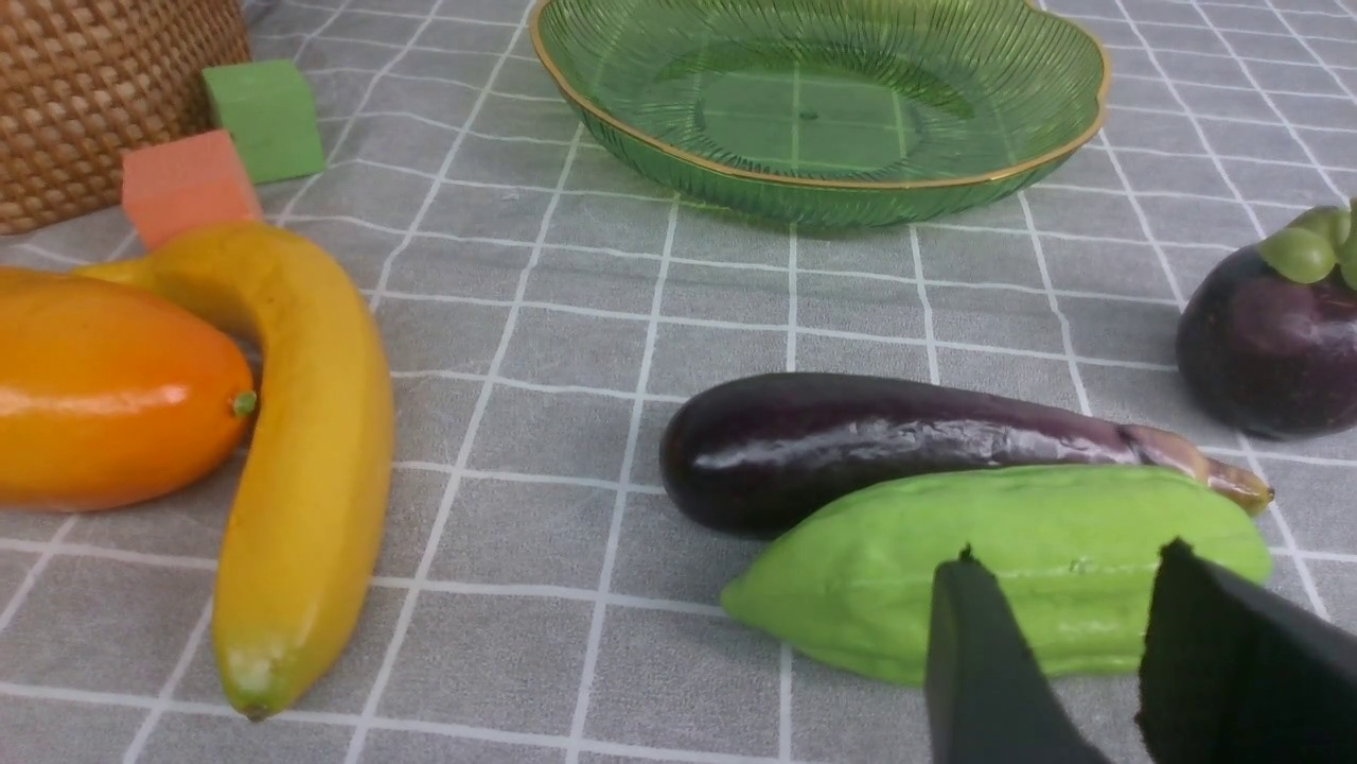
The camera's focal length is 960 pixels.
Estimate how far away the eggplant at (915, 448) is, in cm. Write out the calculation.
Actual span ≈ 13.9 cm
Opposite edges: (659, 462), (1179, 435)
Span in the image = √((1179 - 659)² + (462 - 435)²) = 521 px
Distance from the camera = focal length × actual span / span in the image = 960 × 13.9 / 521 = 25.6 cm
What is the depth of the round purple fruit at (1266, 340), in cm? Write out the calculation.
Actual span ≈ 6.1 cm
Opposite edges: (1266, 239), (1266, 436)
Span in the image = 436 - 239 = 197 px
Distance from the camera = focal length × actual span / span in the image = 960 × 6.1 / 197 = 29.7 cm
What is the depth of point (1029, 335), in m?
0.342
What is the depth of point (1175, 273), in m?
0.375
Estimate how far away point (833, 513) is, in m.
0.225
